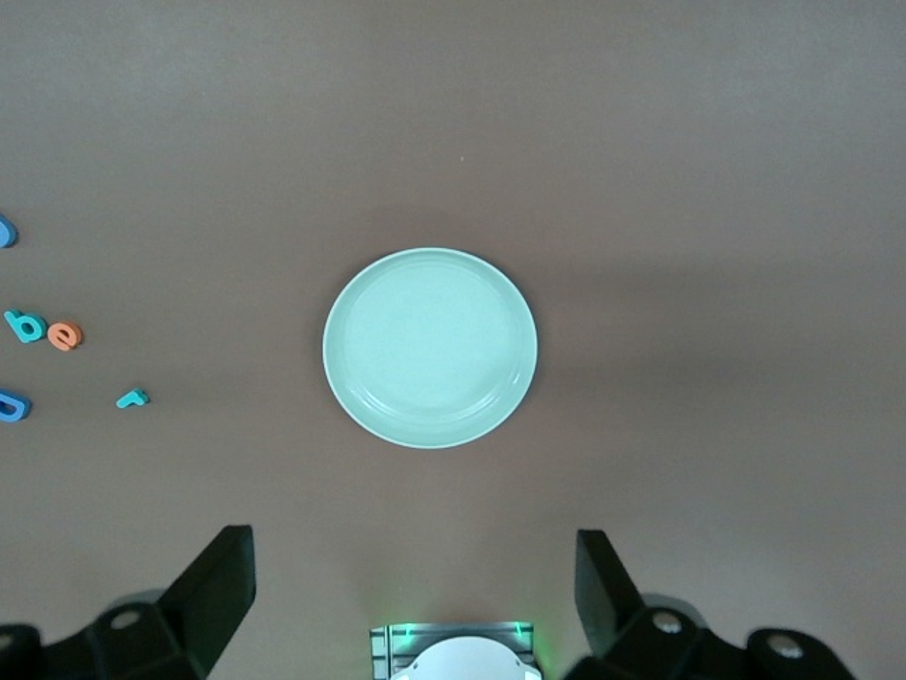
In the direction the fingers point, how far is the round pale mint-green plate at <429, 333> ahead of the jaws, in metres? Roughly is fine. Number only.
0.36
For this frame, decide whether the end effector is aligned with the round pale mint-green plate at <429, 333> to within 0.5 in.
no
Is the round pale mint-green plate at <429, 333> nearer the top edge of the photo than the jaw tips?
yes
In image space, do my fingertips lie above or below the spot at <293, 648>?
above
